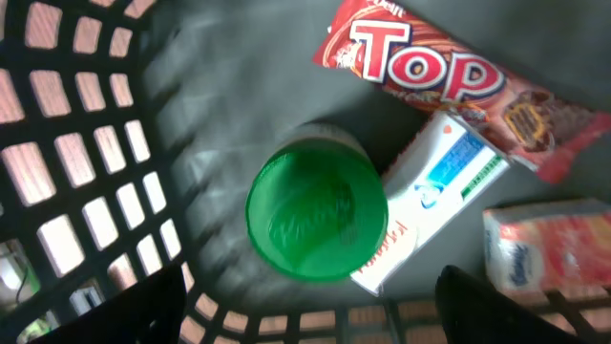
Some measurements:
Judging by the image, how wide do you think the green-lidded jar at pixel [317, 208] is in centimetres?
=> roughly 6.6 cm
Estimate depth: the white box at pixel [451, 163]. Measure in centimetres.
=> roughly 18.3 cm
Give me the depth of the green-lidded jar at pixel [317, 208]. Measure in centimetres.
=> roughly 13.5 cm
